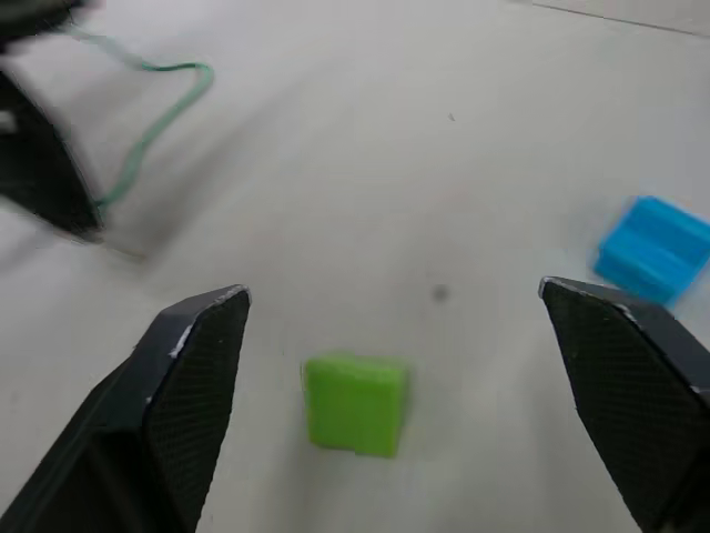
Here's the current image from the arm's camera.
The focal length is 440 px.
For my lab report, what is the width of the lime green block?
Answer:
roughly 3 centimeters
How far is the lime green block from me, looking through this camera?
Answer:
roughly 13 centimeters
